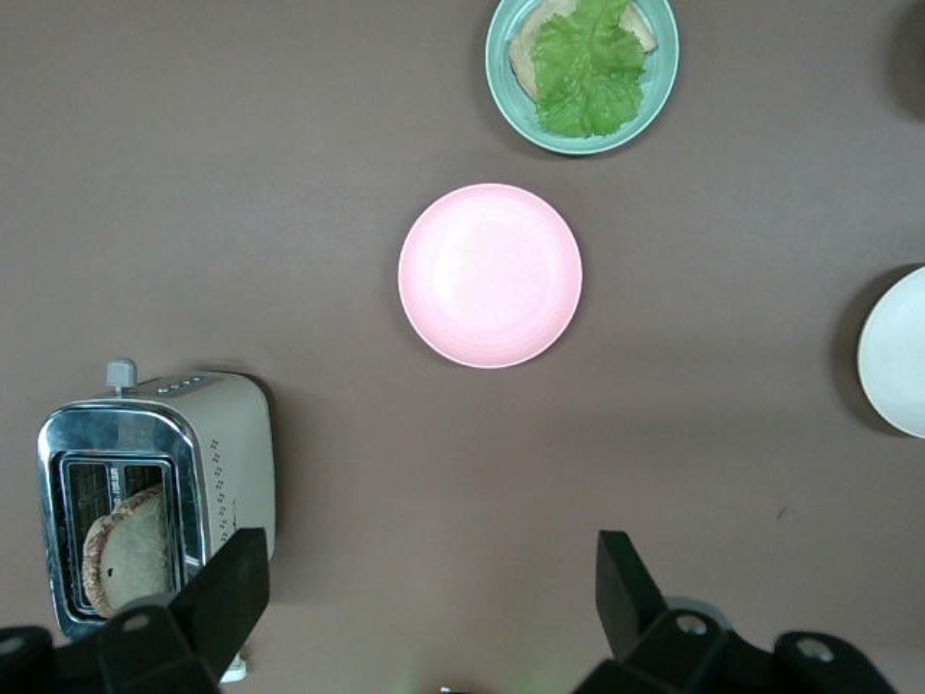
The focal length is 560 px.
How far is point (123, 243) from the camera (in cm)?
64.7
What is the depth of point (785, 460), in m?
0.643
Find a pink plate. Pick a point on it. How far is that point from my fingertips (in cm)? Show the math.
Where the fingertips would meet: at (431, 565), depth ≈ 16.4 cm
Pink plate: at (489, 266), depth ≈ 63.0 cm
Forward = object depth - fingertip depth = 63.0 - 16.4 = 46.6 cm
Right of the fingertips ≈ 3.5 cm
Down from the fingertips ≈ -15.9 cm
Distance = √(forward² + right² + down²) = √(46.6² + 3.5² + (-15.9)²) = 49.4 cm
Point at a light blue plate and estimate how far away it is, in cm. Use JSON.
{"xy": [662, 73], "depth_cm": 57.9}
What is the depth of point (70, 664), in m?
0.102
